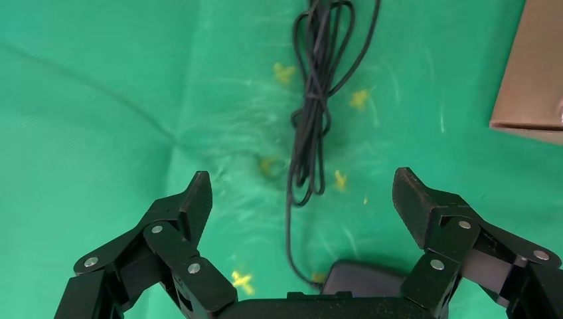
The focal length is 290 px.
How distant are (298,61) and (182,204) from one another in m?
0.120

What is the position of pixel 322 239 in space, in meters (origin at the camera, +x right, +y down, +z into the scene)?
(0.029, 0.057, 0.216)

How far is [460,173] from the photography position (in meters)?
0.228

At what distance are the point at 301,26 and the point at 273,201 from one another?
11.6 cm

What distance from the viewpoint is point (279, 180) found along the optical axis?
200 millimetres

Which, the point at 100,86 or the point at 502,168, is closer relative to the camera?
the point at 100,86

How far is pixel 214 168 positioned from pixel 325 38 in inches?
4.33

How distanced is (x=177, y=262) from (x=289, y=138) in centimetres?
12.6

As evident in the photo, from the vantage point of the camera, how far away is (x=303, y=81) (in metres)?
0.191

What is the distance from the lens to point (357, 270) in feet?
0.722

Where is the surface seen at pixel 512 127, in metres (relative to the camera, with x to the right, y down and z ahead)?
(0.169, -0.026, 0.211)

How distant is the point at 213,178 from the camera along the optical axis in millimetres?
191

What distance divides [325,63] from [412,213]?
10.9 centimetres

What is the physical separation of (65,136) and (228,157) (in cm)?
9.5

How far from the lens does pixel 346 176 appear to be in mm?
210

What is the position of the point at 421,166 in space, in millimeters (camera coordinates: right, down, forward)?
(105, 3, 220)

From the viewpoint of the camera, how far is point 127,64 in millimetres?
167

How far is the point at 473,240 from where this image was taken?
9.1cm

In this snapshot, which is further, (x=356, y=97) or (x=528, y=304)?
(x=356, y=97)

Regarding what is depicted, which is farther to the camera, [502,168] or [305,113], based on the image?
[502,168]

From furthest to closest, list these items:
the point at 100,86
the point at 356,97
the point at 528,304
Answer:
the point at 356,97 → the point at 100,86 → the point at 528,304

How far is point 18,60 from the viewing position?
15.5 cm

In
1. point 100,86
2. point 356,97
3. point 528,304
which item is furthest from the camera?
point 356,97
